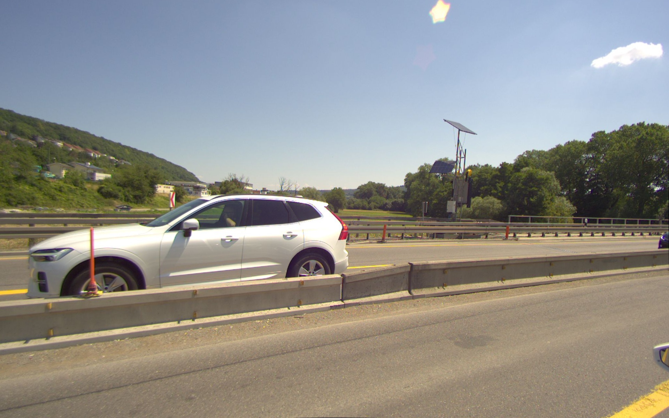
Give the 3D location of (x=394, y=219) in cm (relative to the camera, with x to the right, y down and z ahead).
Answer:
(270, 38, 1612)

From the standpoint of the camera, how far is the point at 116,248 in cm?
436

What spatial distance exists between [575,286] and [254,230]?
6.36 m

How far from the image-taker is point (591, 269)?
803cm

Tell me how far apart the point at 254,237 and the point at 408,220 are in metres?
12.3

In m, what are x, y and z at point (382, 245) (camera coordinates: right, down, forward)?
(1.72, 1.23, 13.07)

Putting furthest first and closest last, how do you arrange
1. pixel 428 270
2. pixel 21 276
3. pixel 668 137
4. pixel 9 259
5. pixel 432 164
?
pixel 668 137 > pixel 432 164 > pixel 9 259 > pixel 21 276 > pixel 428 270

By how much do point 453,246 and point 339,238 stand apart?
8.86 m

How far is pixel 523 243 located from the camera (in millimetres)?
15574

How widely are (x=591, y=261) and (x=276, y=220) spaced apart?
24.8 feet

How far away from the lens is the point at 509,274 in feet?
22.3

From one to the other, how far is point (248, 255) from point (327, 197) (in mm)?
1820

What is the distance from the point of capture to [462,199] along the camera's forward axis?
62.5ft

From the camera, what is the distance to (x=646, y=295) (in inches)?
251

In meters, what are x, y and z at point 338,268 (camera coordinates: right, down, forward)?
(0.03, 0.96, 6.01)

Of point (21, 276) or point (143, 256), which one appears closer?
point (143, 256)

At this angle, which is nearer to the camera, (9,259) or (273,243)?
(273,243)

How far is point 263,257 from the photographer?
531cm

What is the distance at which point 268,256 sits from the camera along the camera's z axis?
17.5 feet

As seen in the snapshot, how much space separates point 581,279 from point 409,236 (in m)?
8.99

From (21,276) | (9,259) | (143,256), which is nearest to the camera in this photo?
(143,256)

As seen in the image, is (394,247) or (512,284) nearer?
(512,284)

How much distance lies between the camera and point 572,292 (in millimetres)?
6353
